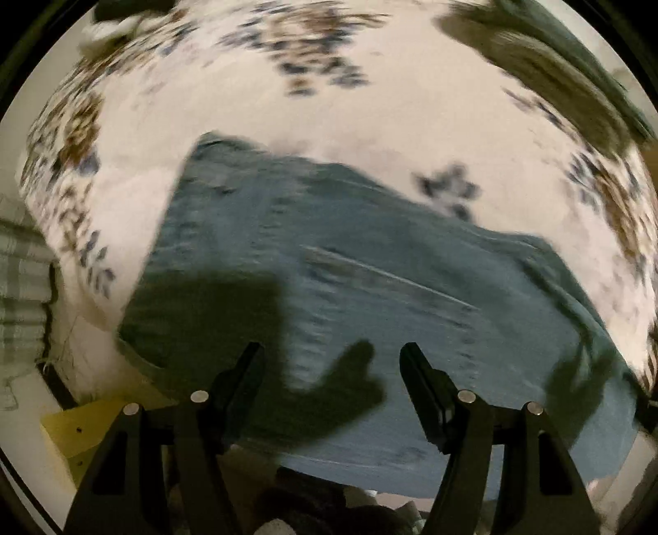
The distance from the camera to point column 413, row 131 is 7 inches.
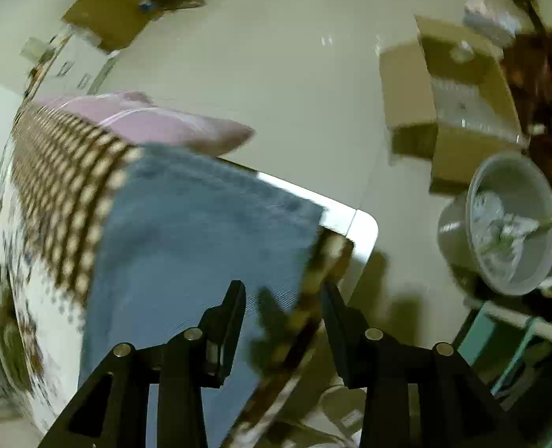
The distance from the camera to point column 341, row 105 is 21 inches.
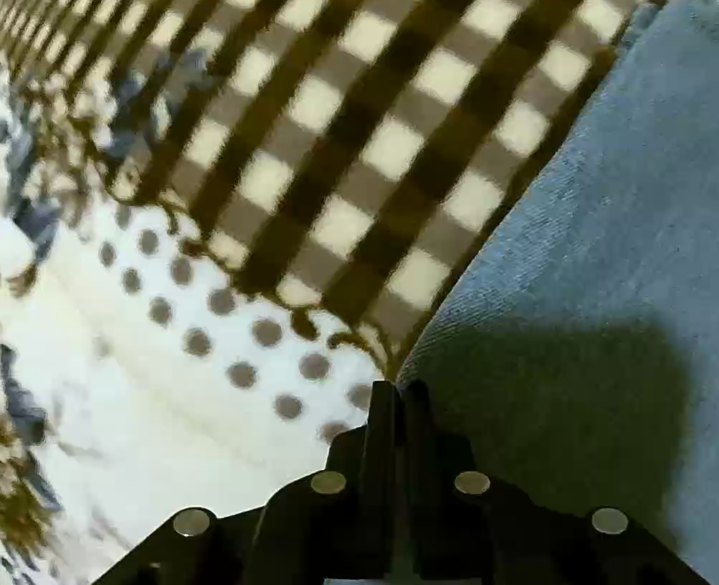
The distance from the camera to point column 368, row 36 is 4 inches.
